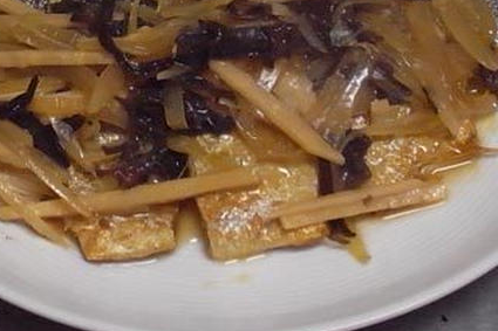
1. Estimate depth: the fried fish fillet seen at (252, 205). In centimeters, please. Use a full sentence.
The distance between the lens and the fried fish fillet seen at (252, 205) is 56.2cm.
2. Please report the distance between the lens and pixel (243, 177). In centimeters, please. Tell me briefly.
The range from the camera to pixel (243, 177) is 56.0cm.
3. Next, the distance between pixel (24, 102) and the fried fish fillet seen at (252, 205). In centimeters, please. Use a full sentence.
In the real scene, pixel (24, 102) and the fried fish fillet seen at (252, 205) are separated by 8.4cm, point to point.
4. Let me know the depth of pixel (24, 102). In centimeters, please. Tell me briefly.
Pixel (24, 102) lies at roughly 57.5cm from the camera.
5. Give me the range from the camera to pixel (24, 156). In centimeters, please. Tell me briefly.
The z-distance from the camera to pixel (24, 156) is 57.2cm.
